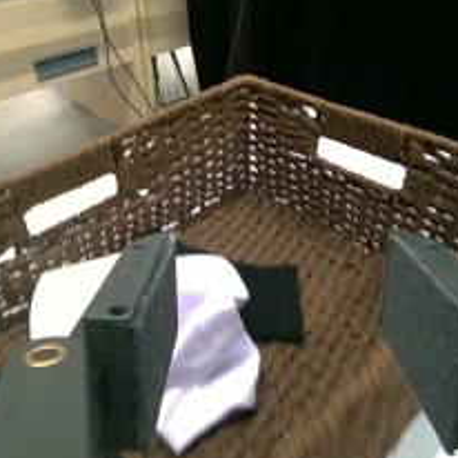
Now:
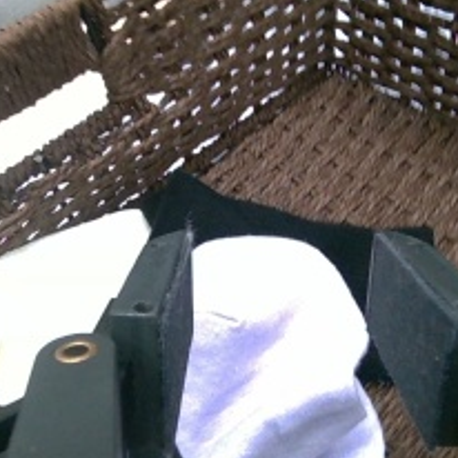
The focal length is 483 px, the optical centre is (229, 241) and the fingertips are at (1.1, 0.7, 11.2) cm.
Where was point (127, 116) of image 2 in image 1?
[126, 200]
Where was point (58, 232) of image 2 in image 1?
[80, 263]
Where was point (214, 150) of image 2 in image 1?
[175, 229]
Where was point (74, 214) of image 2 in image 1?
[90, 254]
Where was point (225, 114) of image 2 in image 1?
[182, 207]
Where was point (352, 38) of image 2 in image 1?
[259, 170]
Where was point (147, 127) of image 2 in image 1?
[137, 208]
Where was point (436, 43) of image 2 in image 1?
[301, 171]
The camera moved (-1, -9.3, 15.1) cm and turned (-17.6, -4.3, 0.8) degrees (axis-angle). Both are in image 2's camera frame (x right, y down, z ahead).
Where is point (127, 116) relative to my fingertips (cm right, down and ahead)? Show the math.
Same point in image 1: (126, 200)
Lens distortion: small
Corrected for the turn = (126, 200) rotated by (17.6, 4.3, -0.8) degrees = (156, 44)
Shift in y = 44 − 116 = -72 px
Pixels from centre = 44 − 241 = -197 px
Depth = (focal length × move down − pixels from centre × move ahead) / shift = (483 × (-9.3) − (-197) × 15.1) / (-72) = (-4491.9 − (-2974.7)) / (-72) = -1517.2 / (-72) = 21.1 cm
Right of the camera = (x − centre x) × depth / focal length = (127 − 229) × 21.1 / 483 = -4.5 cm
Down from the camera = (y − centre y) × depth / focal length = (116 − 241) × 21.1 / 483 = -5.5 cm
Offset = (right, down, depth) − fingertips = (-4.5, -5.5, 21.1) − (1.1, 0.7, 11.2) = (-5.6, -6.2, 9.9) cm
Would closing now pinch that exact spot? no
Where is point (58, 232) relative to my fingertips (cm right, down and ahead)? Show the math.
Same point in image 1: (80, 263)
Lens distortion: small
Corrected for the turn = (80, 263) rotated by (17.6, 4.3, -0.8) degrees = (114, 115)
Shift in y = 115 − 232 = -117 px
Pixels from centre = 115 − 241 = -126 px
Depth = (focal length × move down − pixels from centre × move ahead) / shift = (483 × (-9.3) − (-126) × 15.1) / (-117) = (-4491.9 − (-1902.6)) / (-117) = -2589.3 / (-117) = 22.1 cm
Right of the camera = (x − centre x) × depth / focal length = (58 − 229) × 22.1 / 483 = -7.8 cm
Down from the camera = (y − centre y) × depth / focal length = (232 − 241) × 22.1 / 483 = -0.4 cm
Offset = (right, down, depth) − fingertips = (-7.8, -0.4, 22.1) − (1.1, 0.7, 11.2) = (-8.9, -1.1, 10.9) cm
Would closing now pinch that exact spot? no
